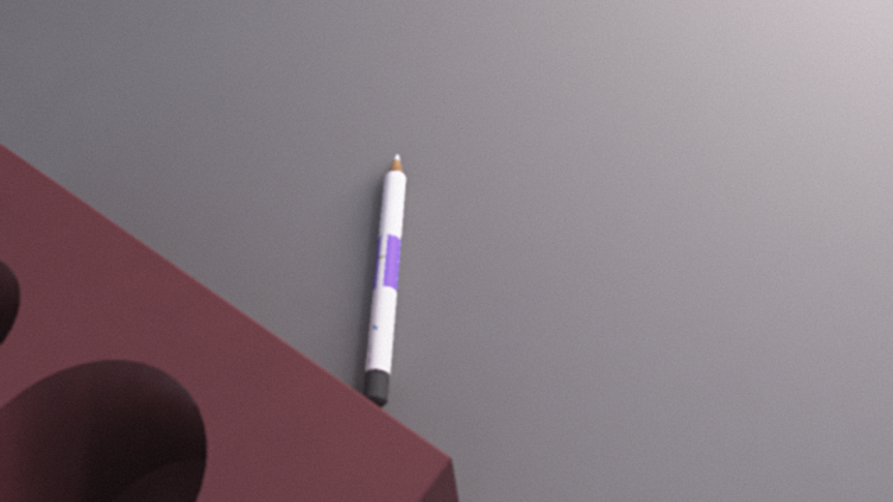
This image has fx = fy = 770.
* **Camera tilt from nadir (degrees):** 36
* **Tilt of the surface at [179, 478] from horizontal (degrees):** 0
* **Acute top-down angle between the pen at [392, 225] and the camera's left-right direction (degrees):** 88
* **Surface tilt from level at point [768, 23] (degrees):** 0
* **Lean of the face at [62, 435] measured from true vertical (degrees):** 0
